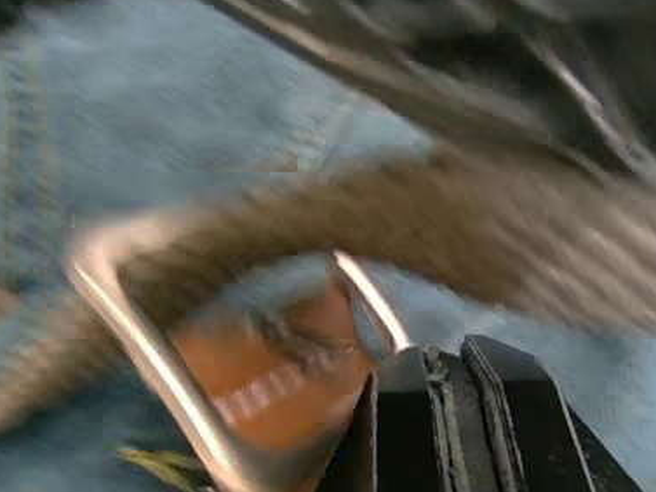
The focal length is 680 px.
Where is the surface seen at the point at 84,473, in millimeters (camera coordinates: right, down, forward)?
(-47, 44, 134)

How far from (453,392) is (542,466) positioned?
0.013m

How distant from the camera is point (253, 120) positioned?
0.209 metres

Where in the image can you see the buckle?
[174,365]

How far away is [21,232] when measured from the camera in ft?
0.617

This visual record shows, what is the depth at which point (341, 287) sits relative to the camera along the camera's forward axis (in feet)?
0.405

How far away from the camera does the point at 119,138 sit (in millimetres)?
212

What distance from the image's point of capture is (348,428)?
0.233 feet

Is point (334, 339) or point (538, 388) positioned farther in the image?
point (334, 339)

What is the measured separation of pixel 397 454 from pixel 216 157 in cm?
15.2

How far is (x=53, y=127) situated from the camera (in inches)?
8.46

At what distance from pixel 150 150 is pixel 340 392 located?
0.126 meters

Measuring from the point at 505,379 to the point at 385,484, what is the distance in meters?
0.019

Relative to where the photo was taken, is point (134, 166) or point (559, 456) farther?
point (134, 166)

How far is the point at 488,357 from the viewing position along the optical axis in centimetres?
7.5

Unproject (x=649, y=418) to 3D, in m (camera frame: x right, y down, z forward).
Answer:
(0.072, 0.038, 0.142)

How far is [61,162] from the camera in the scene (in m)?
0.208
